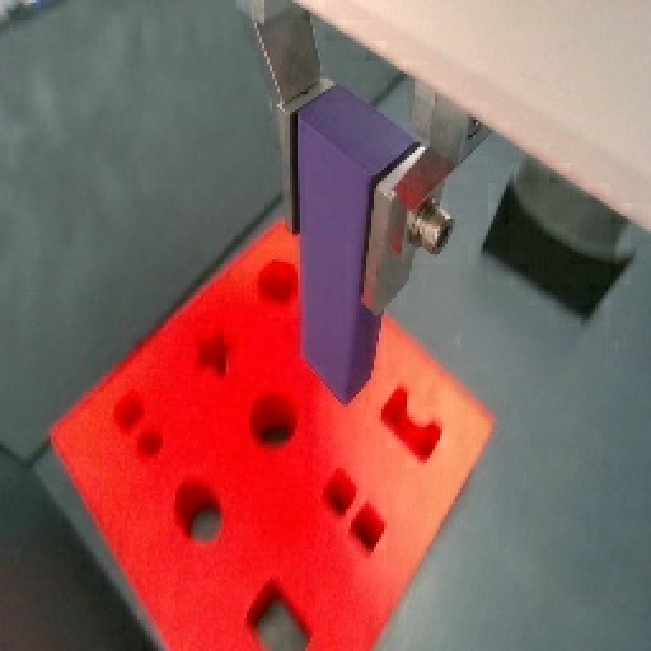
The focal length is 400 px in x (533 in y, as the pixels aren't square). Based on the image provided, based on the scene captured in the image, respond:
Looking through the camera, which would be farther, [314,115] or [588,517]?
[588,517]

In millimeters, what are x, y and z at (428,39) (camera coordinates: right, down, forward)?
(21, -41, 74)

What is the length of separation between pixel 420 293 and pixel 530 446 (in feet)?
0.484

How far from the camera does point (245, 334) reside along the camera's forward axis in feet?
1.060

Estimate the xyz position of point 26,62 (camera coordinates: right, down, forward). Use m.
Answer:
(-0.229, -0.157, 0.310)

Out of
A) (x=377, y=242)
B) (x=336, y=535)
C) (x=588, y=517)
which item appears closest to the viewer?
(x=377, y=242)

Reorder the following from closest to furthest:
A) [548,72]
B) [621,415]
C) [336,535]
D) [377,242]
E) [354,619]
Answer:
[548,72] → [377,242] → [354,619] → [336,535] → [621,415]

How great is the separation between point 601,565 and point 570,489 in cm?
4.5

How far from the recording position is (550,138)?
0.217 feet

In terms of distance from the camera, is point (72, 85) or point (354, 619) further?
point (72, 85)

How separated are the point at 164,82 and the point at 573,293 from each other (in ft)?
1.419

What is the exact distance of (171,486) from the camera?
26.8 cm

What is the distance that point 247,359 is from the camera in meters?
0.313

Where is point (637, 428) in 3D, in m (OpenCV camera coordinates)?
(0.288, 0.068, 0.356)

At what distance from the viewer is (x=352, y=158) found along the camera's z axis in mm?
124

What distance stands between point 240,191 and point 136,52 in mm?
133

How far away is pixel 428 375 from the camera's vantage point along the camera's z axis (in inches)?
12.35

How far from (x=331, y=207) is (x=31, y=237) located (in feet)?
0.952

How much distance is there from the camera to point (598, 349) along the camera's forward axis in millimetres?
392

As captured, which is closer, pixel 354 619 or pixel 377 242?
pixel 377 242

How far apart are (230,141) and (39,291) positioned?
0.208 m

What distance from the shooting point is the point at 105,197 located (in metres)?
0.346

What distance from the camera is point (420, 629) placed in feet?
0.923
